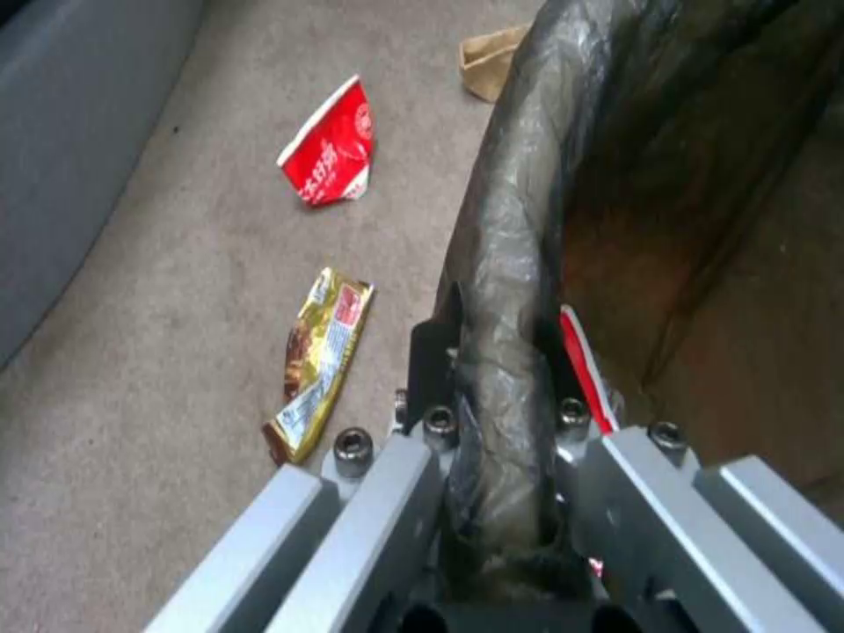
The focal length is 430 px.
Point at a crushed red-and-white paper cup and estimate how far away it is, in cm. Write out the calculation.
Location: (326, 159)
Edges: (298, 193), (371, 120)
Apparent size = √((371 - 298)² + (193 - 120)²) = 103 px
Real size ≈ 14.5 cm
Depth = focal length · real size / apparent size = 430 · 14.5 / 103 = 60.5 cm
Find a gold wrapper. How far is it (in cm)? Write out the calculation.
Location: (323, 337)
Edges: (286, 359), (342, 380)
Apparent size = √((342 - 286)² + (380 - 359)²) = 60 px
Real size ≈ 6.4 cm
Depth = focal length · real size / apparent size = 430 · 6.4 / 60 = 45.9 cm
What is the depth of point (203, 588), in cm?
6.8
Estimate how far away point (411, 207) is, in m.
0.62
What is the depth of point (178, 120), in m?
0.70
